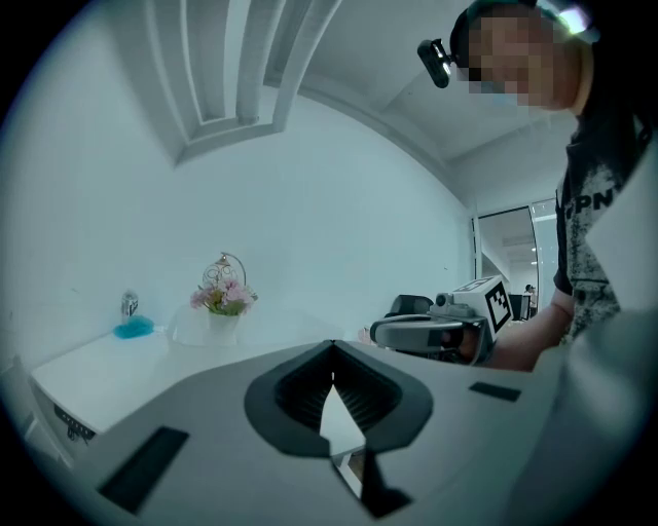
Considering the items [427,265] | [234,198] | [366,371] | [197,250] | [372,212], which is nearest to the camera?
[366,371]

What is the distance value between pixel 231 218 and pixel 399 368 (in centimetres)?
84.4

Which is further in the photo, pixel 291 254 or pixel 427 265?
pixel 427 265

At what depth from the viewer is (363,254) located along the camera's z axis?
0.980 meters

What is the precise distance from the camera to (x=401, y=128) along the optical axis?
153.3 centimetres

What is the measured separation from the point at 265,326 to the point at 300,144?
3.620ft

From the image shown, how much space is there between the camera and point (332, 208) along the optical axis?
91.0cm

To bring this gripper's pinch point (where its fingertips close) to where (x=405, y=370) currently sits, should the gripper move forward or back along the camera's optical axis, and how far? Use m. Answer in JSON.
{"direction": "back", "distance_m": 0.052}

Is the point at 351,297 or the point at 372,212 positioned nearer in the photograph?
the point at 351,297

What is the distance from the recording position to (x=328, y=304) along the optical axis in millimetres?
858

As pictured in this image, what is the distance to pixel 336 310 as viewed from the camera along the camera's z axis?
875 mm

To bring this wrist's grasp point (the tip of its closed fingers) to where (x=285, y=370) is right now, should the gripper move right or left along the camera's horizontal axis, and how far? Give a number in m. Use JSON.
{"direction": "left", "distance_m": 0.029}

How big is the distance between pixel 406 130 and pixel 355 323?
2418 millimetres

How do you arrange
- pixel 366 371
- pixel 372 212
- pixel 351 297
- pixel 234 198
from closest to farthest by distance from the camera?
pixel 366 371 < pixel 234 198 < pixel 351 297 < pixel 372 212

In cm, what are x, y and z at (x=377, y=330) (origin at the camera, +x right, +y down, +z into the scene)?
(5.8, 8.2, 17.7)

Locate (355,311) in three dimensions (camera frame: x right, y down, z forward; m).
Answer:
(0.153, 0.298, 0.926)

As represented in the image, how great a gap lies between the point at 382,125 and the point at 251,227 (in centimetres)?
189.8

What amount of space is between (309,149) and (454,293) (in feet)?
3.585

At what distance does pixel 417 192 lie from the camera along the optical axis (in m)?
1.320

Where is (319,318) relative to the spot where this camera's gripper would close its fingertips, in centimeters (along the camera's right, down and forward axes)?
(-6.9, 25.4, 71.8)

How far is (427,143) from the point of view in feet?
5.724

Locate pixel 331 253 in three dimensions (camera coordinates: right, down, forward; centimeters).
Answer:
(0.7, -6.0, 88.6)

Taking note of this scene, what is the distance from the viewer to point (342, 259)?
91.6 cm

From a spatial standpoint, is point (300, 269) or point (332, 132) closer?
point (300, 269)

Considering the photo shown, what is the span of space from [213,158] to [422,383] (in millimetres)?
1089

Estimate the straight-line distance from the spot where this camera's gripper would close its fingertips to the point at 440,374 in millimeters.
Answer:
73

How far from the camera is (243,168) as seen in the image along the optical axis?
70.1 cm
